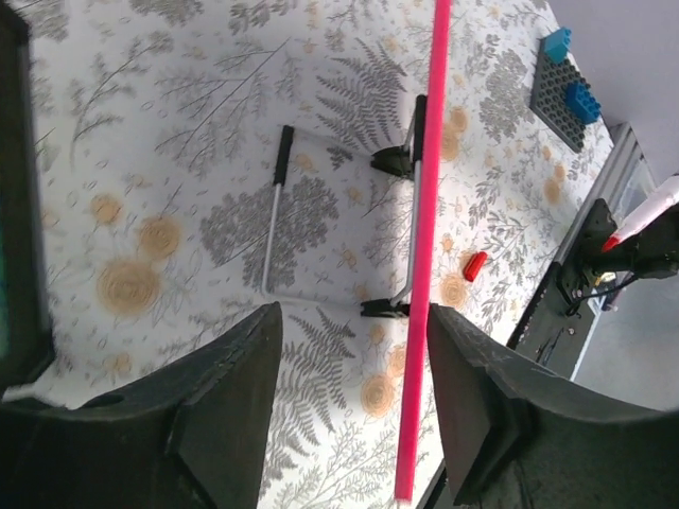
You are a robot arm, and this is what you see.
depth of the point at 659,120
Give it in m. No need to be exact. 0.78 m
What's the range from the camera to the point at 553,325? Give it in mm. 602 mm
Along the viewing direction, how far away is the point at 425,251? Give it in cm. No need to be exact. 16 cm
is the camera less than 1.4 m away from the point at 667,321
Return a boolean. true
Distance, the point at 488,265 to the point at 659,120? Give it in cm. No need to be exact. 52 cm
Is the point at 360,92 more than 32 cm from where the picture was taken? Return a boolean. true
